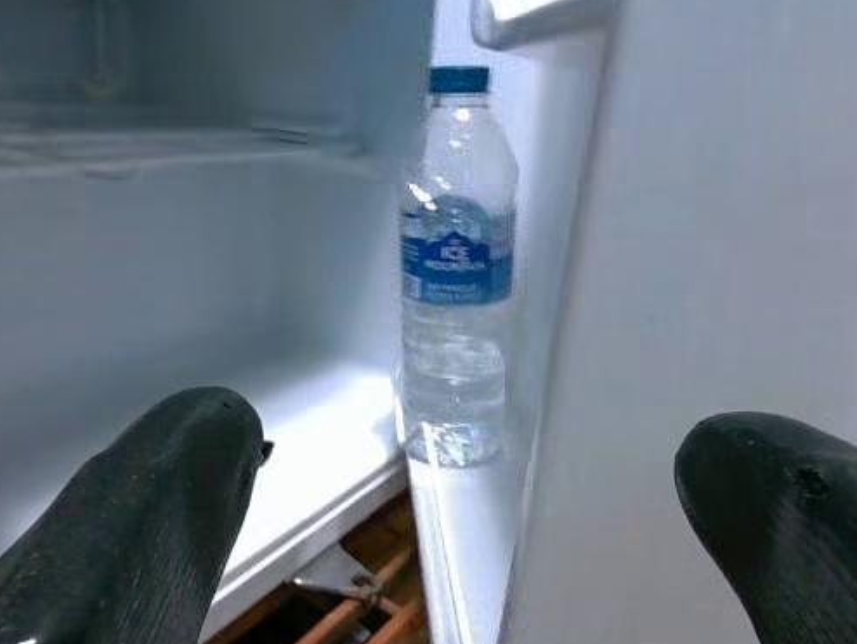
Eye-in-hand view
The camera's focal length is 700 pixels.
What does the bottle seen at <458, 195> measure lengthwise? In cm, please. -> 21.4 cm
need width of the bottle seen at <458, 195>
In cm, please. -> 5.6 cm
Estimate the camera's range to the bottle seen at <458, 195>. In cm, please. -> 33.0 cm
